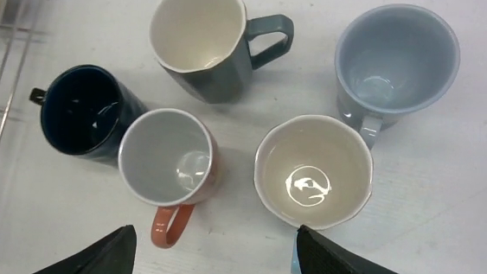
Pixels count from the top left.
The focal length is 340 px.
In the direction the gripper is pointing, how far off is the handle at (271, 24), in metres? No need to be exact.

0.19 m

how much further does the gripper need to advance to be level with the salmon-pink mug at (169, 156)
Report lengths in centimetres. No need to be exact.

16 cm

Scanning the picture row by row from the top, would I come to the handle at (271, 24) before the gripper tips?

yes

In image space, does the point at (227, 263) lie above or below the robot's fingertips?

below

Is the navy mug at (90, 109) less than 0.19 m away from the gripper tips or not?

no

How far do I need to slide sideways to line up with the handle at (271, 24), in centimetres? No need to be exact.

4 cm to the right

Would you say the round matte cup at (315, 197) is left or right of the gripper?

right

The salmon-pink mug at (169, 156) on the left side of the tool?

yes

